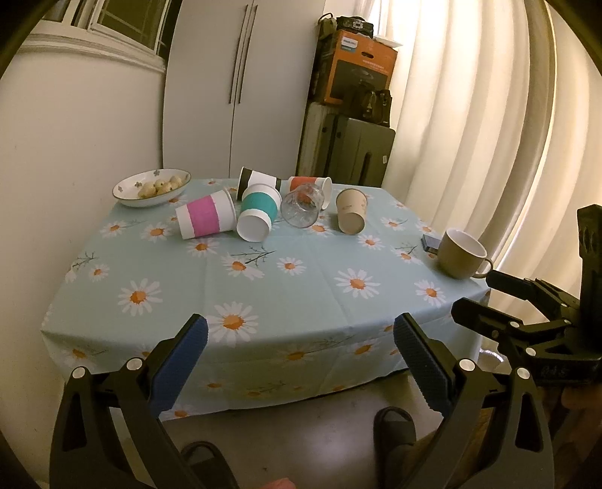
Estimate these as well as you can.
From the camera, how far is the point at column 269, row 61? A rough figure will do. Answer: 1.16 m
Can you see whether the point at column 195, row 193 or the point at column 401, row 349 is farther from the camera? Answer: The point at column 195, row 193
So how far away from us is the point at column 147, row 229 in this picture? A rough figure will do. Answer: 0.36 m
Is the point at column 394, row 66 or the point at column 273, row 286 the nearer one? Answer: The point at column 273, row 286
Is the gap between the camera and the point at column 313, row 105 smaller than 0.8 m? Yes or no? Answer: No
